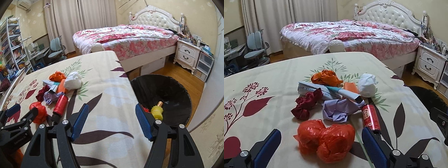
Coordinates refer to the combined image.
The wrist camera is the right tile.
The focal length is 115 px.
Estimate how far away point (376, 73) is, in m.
0.300
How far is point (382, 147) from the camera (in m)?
0.075
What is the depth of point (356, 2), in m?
2.138
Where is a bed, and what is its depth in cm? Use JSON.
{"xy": [347, 36], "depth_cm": 68.5}
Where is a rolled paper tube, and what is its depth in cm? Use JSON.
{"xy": [328, 91], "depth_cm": 22.4}
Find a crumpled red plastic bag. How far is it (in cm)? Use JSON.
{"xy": [327, 141], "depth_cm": 12.0}
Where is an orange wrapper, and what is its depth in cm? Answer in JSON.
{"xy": [324, 77], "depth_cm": 23.3}
